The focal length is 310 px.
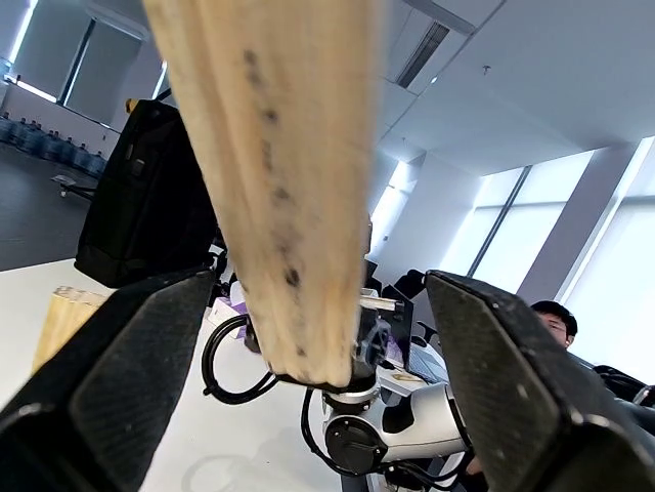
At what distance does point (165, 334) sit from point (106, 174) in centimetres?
86.4

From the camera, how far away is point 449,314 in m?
0.082

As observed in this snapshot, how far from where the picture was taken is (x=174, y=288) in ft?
0.248

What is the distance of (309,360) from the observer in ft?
0.423

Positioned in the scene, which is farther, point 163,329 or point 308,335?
point 308,335

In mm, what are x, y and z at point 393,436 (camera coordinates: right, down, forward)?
(69, 185, 335)

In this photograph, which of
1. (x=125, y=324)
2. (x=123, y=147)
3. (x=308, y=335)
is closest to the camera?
(x=125, y=324)

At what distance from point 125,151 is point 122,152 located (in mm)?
11

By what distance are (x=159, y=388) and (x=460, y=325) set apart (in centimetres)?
7.2

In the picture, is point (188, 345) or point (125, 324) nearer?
point (125, 324)

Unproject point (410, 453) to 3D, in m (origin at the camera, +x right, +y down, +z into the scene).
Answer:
(0.087, 0.201, 0.330)

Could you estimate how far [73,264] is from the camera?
2.450 ft

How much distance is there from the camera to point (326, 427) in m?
0.340

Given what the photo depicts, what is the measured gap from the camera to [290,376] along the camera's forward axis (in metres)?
0.139

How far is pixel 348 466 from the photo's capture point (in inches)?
13.13

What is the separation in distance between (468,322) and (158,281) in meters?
0.074

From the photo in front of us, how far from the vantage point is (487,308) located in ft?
0.215
